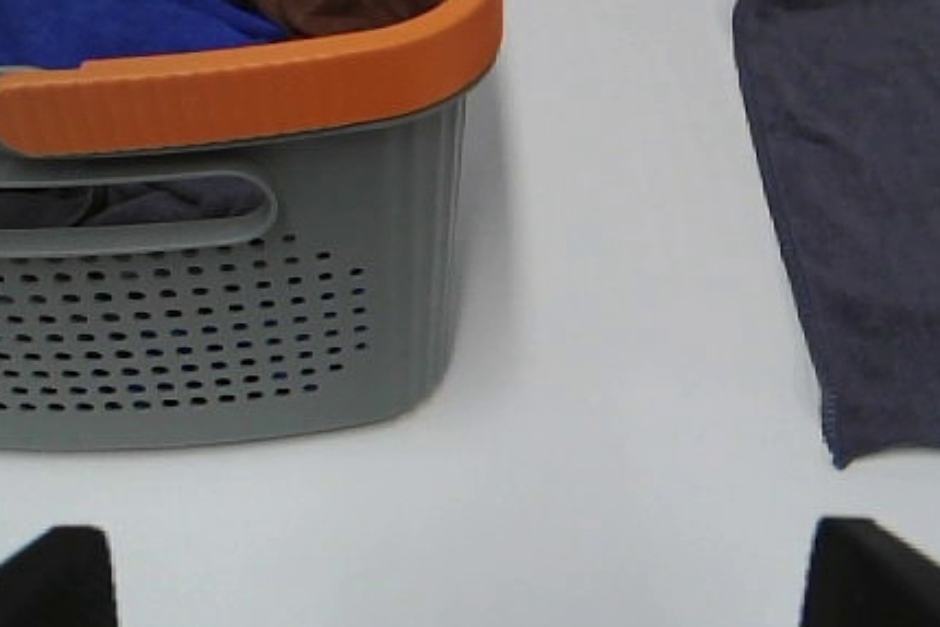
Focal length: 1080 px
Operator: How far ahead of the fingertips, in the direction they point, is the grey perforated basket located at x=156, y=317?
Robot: ~238 millimeters.
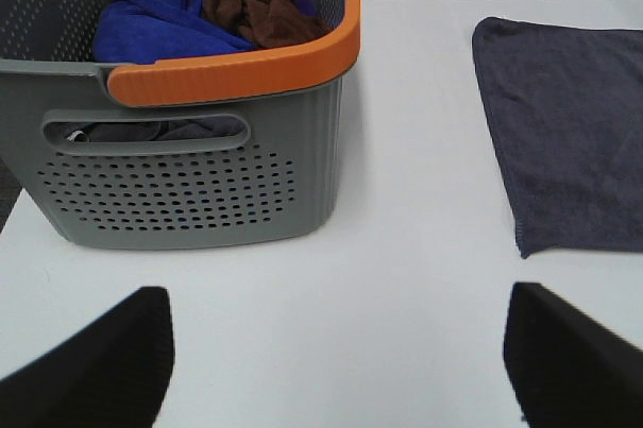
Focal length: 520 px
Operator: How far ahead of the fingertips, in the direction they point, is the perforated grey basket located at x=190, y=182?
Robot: ~235 millimeters.
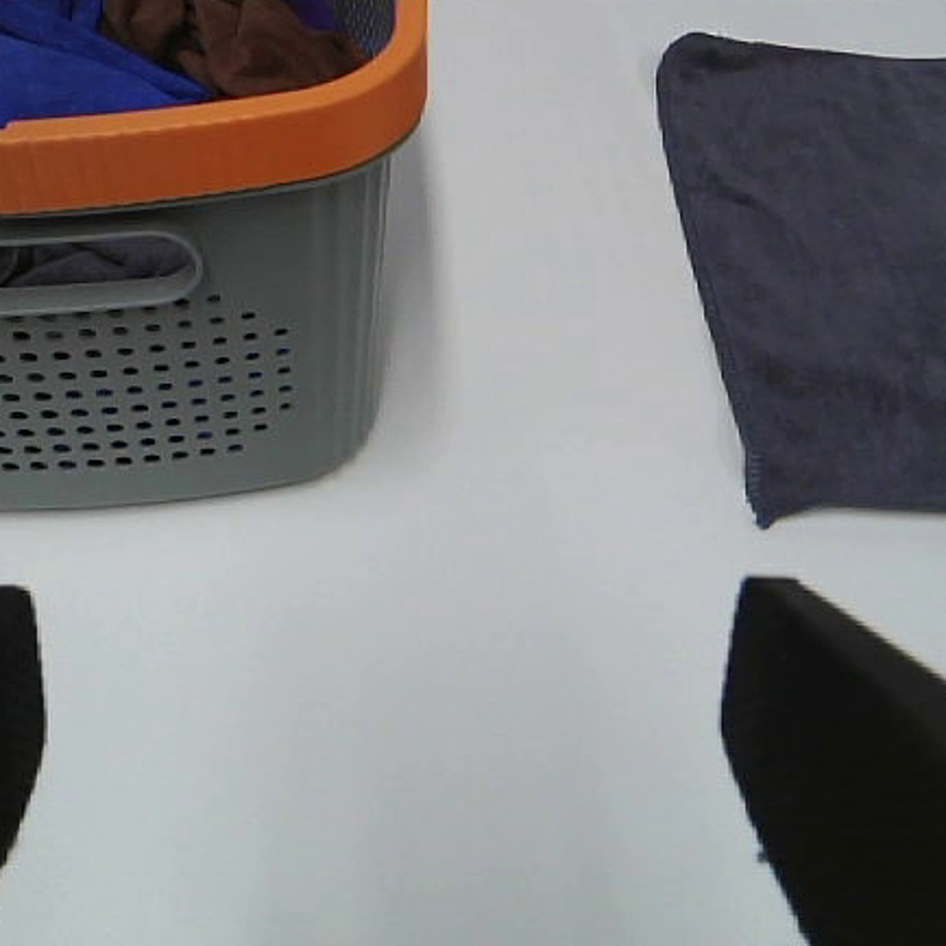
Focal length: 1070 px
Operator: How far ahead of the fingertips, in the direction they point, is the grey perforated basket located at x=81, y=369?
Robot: ~235 millimeters.
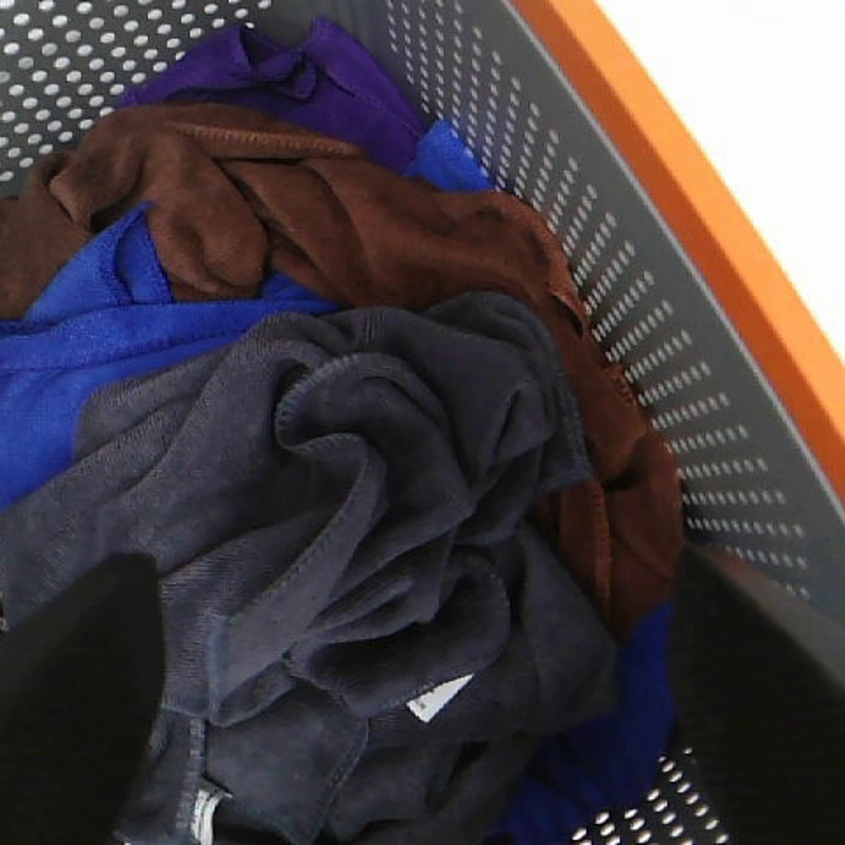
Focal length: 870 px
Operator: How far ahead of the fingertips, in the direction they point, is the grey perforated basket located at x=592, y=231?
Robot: ~173 millimeters.
